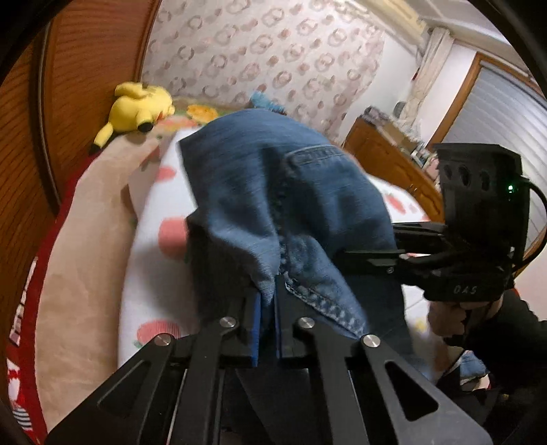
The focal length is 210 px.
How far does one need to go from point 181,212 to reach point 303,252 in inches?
5.07

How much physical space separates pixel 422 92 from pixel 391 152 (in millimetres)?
831

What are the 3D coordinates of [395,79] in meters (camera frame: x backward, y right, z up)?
(-1.476, 1.345, 1.583)

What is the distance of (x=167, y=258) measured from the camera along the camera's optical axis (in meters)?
0.154

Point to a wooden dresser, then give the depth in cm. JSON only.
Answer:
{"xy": [386, 161], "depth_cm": 157.6}

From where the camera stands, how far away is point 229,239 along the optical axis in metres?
0.105

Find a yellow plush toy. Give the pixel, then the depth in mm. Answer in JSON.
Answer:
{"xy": [140, 110], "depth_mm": 545}

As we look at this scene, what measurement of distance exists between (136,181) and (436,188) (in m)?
1.725

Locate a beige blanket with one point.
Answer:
(79,257)

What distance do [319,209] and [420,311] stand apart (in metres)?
0.248

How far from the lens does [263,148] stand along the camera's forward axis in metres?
0.123

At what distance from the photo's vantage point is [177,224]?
0.586 ft

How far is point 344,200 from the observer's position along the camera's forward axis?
4.68 inches

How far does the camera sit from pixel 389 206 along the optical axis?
403mm

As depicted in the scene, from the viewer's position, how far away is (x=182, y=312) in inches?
5.22

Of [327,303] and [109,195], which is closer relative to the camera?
[327,303]

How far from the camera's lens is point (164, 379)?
0.158 ft

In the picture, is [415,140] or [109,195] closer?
[109,195]

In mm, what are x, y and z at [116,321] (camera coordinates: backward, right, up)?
(-266, -253, -152)
